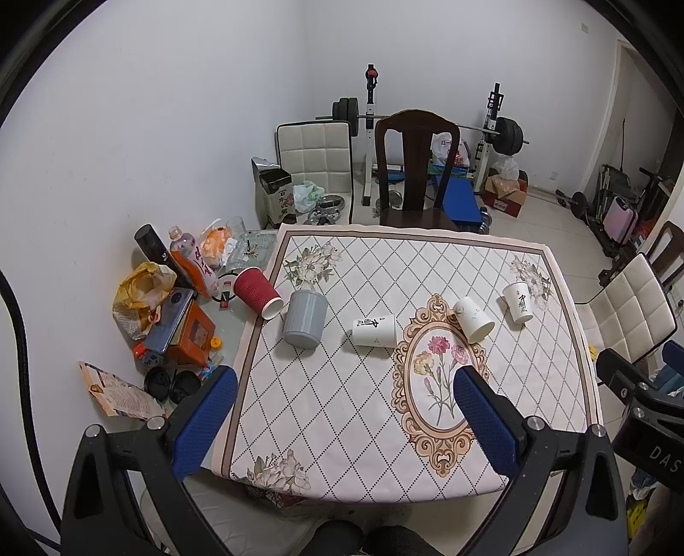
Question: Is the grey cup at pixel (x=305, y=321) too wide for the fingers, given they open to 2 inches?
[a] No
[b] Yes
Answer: b

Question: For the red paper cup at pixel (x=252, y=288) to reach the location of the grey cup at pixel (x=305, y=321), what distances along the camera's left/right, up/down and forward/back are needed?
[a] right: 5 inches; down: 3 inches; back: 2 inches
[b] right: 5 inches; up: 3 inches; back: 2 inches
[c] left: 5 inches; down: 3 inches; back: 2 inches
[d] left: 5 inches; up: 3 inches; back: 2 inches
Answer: a

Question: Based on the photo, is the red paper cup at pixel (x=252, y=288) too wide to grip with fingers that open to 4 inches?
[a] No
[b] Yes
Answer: a

